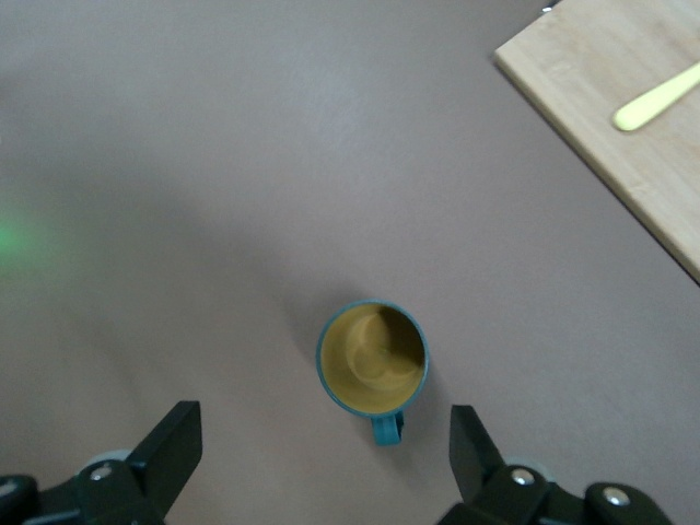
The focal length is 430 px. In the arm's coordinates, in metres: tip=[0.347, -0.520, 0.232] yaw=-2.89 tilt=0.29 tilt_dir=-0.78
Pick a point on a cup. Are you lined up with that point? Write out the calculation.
Cup: pixel (372, 361)
Where the gripper would land: (383, 374)
Offset right in the image: about -0.010 m
Offset up in the image: about 0.012 m
Image right, in the arm's axes = (cos(yaw), sin(yaw)) = (cos(-2.89), sin(-2.89)) = (-0.969, -0.249)
Image up, in the arm's axes = (-sin(yaw), cos(yaw)) = (0.249, -0.969)
Move = offset right * image right + offset up * image up = -0.010 * (-0.969, -0.249) + 0.012 * (0.249, -0.969) = (0.013, -0.009) m
Target = tip + move = (0.347, -0.520) + (0.013, -0.009) = (0.360, -0.529) m
Distance to move = sqrt(0.013^2 + (-0.009)^2) = 0.016 m
Lined up (within 0.02 m)? 0.016 < 0.02, so yes
